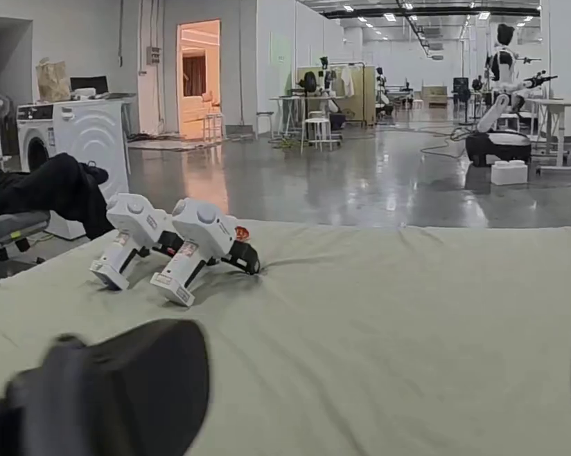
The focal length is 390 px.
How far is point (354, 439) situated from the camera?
401 millimetres

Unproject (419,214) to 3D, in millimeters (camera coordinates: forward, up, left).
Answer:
(2658, 82, -935)

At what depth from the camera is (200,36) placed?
7.010 m

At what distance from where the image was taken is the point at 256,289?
770mm

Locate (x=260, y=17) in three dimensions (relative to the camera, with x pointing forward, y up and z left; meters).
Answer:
(6.387, 3.690, 0.598)

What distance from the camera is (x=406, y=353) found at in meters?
0.533

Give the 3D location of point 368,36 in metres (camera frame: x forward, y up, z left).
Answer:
(6.669, 3.607, -1.462)

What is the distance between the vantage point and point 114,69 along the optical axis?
697.9 centimetres

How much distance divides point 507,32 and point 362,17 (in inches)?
157.35

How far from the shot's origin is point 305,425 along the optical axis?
43.0cm

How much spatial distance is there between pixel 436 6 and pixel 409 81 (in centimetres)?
162.0

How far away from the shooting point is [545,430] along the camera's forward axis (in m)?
0.339

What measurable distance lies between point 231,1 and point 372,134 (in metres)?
3.655

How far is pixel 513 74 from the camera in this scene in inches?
128.30

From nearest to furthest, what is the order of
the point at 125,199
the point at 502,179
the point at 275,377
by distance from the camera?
the point at 275,377
the point at 125,199
the point at 502,179

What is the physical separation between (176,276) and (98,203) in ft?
4.037

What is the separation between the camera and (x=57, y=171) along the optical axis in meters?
1.458

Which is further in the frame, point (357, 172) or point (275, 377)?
point (357, 172)

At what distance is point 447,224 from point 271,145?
13.073 ft

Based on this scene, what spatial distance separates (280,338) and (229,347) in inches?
3.12

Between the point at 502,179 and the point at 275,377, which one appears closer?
the point at 275,377

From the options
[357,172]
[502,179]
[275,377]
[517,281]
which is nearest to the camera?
[275,377]
